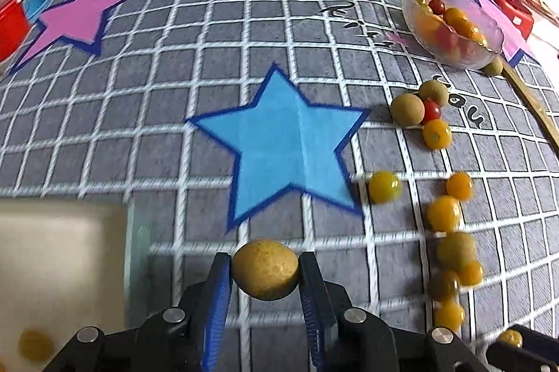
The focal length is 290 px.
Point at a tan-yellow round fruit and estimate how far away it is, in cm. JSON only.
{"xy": [264, 275], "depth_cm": 10.6}
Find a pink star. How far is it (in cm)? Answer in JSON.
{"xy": [74, 16], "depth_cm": 26.4}
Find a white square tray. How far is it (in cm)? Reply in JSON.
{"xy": [27, 221], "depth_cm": 16.4}
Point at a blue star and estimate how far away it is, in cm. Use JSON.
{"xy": [286, 143], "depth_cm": 19.5}
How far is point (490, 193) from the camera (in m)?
0.184
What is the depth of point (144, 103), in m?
0.206
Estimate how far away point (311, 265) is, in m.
0.109
